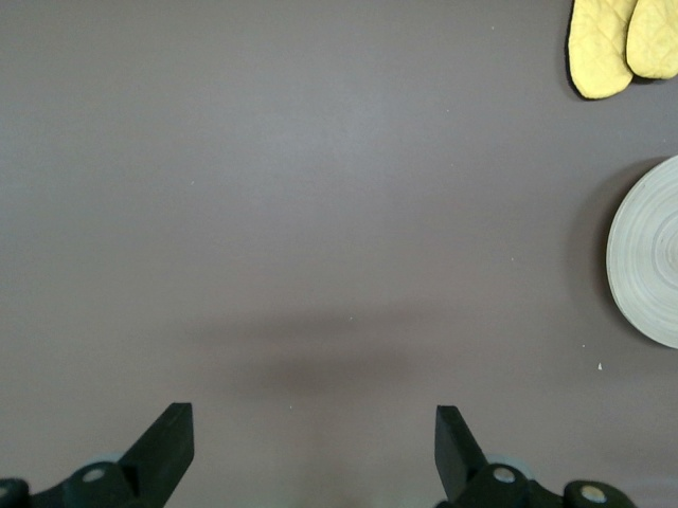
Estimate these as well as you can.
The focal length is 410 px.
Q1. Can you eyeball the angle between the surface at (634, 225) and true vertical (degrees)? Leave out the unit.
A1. 83

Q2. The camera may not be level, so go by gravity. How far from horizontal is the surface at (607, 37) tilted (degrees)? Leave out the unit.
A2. 5

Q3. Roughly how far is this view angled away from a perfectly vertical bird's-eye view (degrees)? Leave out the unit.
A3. 7

